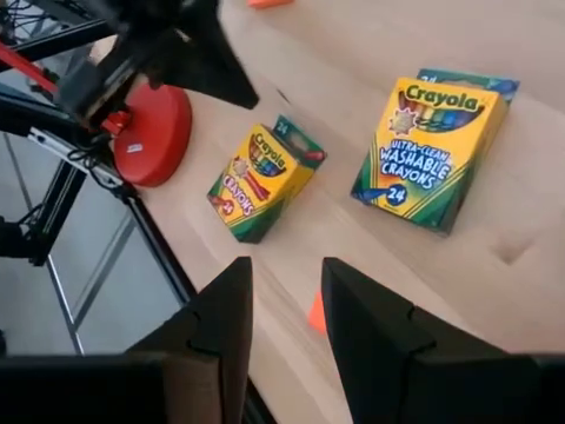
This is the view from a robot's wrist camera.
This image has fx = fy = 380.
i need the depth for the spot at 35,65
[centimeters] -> About 45.3 centimeters
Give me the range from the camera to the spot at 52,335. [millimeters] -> About 2328 millimeters
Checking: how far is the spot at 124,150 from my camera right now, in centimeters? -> About 51.2 centimeters
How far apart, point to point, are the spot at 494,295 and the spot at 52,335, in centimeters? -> About 271.8 centimeters
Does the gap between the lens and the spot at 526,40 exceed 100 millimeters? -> Yes
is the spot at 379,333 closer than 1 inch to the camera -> No
